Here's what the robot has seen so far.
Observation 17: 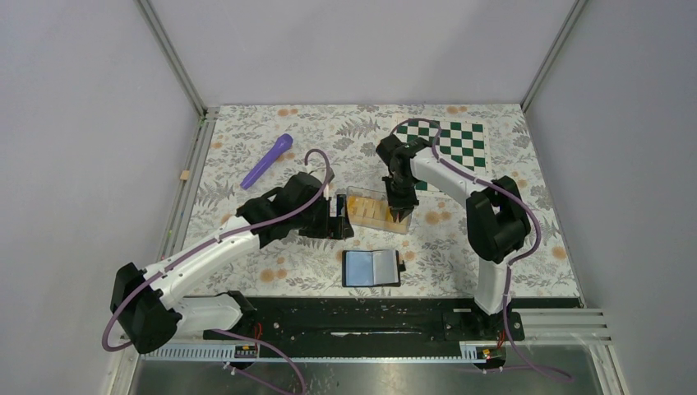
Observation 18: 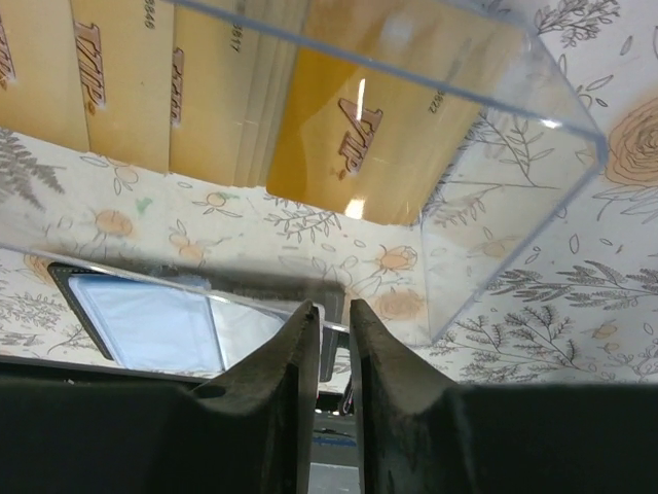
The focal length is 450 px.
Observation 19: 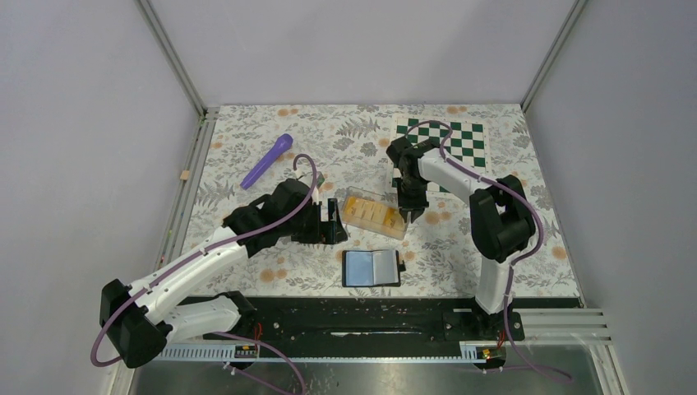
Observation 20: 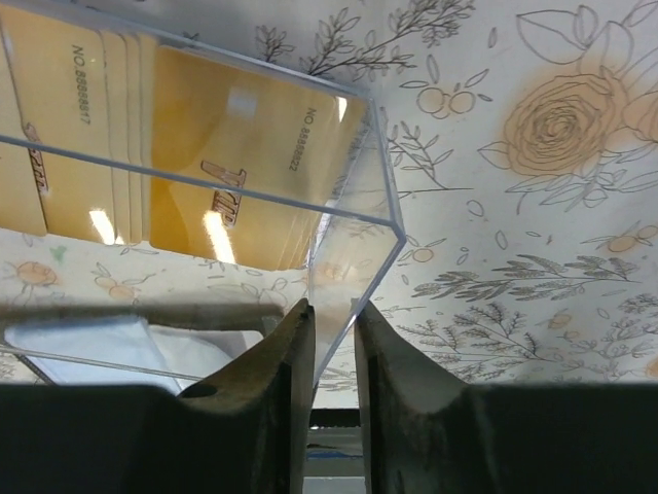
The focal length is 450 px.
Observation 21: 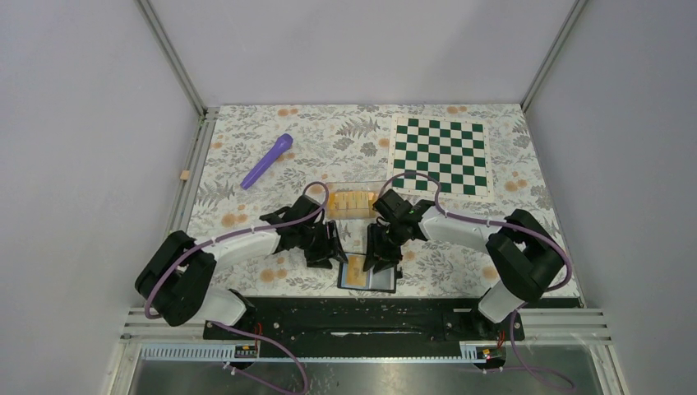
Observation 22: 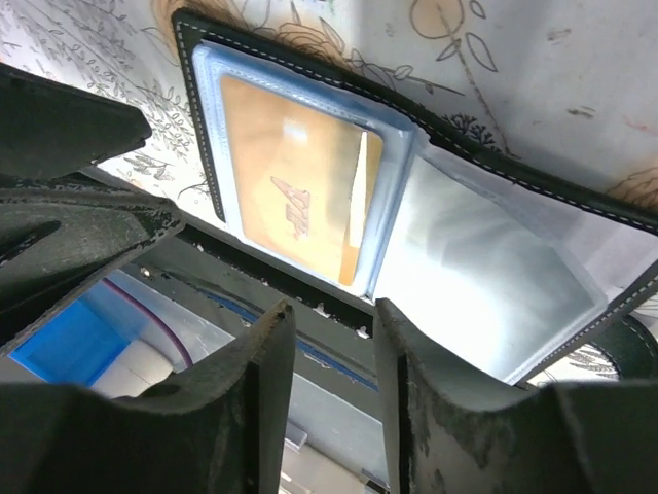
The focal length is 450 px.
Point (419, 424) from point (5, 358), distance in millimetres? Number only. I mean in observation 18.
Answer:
395
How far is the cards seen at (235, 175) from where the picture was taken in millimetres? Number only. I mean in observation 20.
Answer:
158
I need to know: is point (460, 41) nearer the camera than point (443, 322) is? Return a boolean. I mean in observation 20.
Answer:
true
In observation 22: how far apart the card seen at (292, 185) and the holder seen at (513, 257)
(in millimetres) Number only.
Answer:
77
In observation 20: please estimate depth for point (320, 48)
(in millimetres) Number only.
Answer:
135
